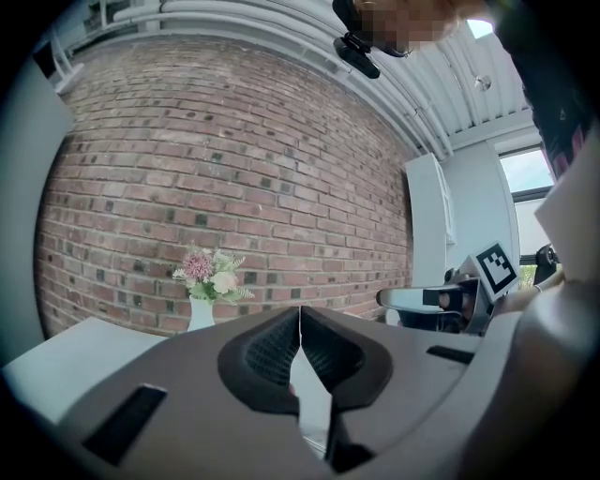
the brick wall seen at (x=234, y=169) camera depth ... 0.473 m
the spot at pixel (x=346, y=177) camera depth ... 0.734 m
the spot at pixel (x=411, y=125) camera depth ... 1.180 m
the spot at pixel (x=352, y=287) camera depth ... 0.688 m
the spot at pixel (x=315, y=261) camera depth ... 0.599 m
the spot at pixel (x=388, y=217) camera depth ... 0.906 m
